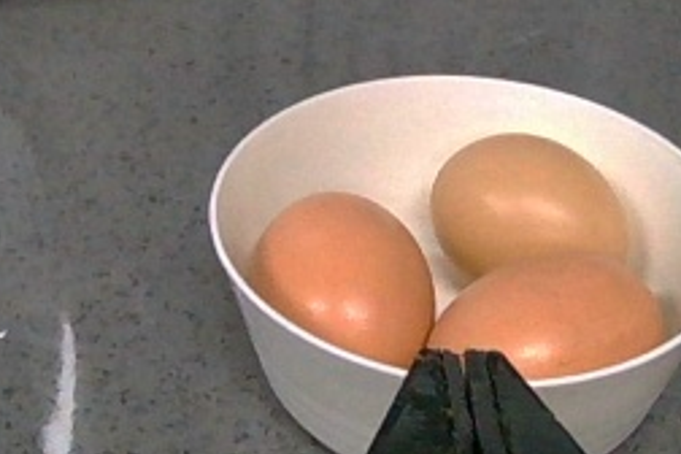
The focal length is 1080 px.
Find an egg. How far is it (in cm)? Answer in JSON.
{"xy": [336, 263], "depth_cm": 23.8}
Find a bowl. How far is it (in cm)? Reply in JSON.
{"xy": [366, 139], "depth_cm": 29.5}
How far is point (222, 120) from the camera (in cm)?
37.4
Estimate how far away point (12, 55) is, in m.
0.413
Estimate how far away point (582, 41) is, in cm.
43.3
